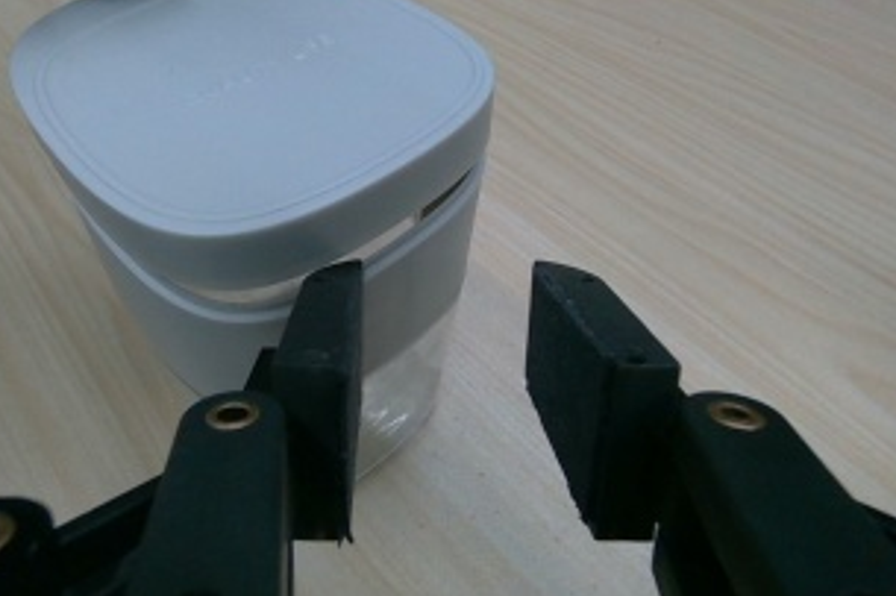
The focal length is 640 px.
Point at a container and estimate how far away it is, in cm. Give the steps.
Location: (254, 98)
Edge pixels: (13, 61), (463, 270)
Size in the image = √((463 - 13)² + (270 - 61)²) = 496 px
Actual size ≈ 9.5 cm
Depth = focal length × actual size / size in the image = 640 × 9.5 / 496 = 12.3 cm
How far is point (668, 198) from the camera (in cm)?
26.5
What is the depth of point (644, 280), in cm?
23.9
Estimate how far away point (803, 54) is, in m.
0.334
